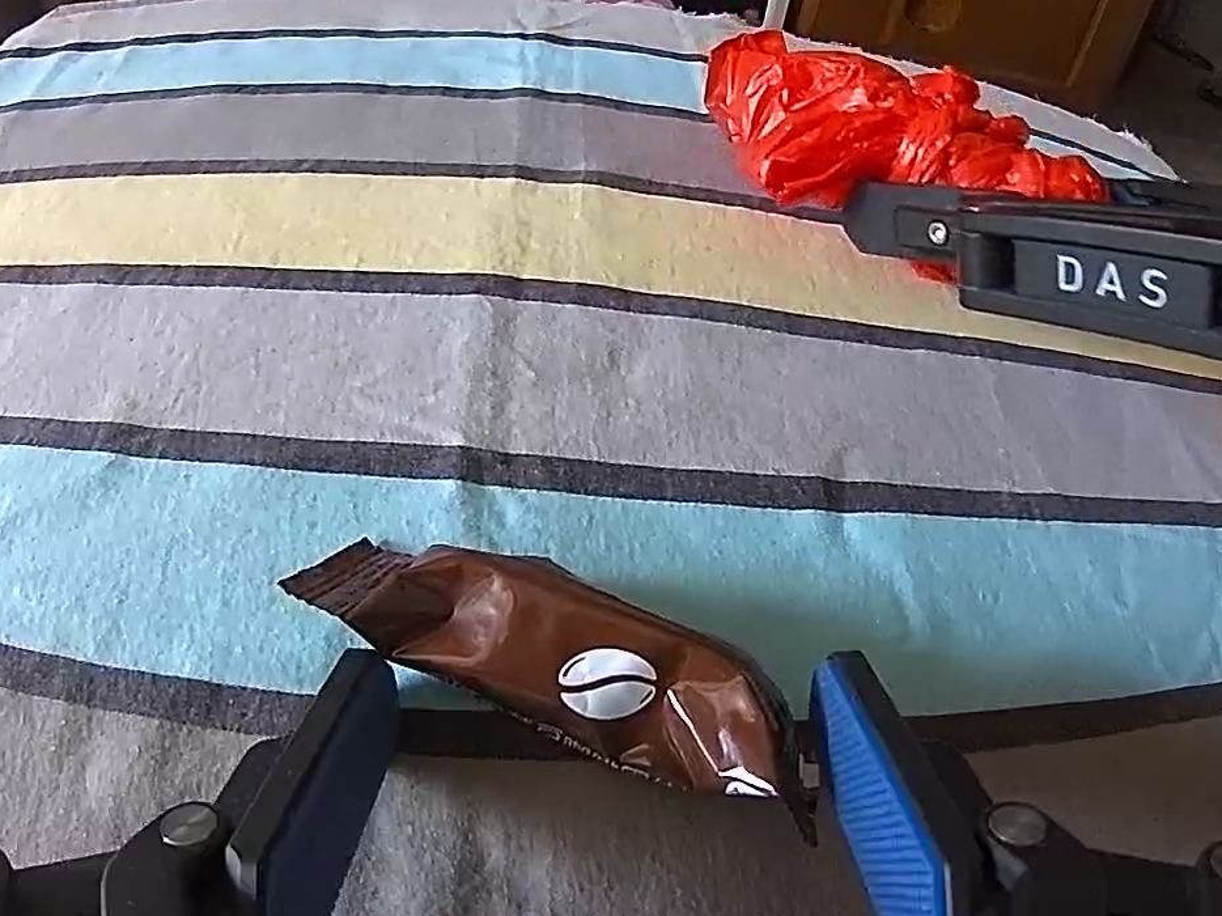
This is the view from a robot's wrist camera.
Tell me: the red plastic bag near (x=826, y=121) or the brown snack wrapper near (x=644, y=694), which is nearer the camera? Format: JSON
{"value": "brown snack wrapper"}
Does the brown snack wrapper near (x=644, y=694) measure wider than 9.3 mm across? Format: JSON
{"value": true}
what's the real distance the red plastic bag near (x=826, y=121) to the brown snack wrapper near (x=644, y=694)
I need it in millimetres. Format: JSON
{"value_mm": 150}
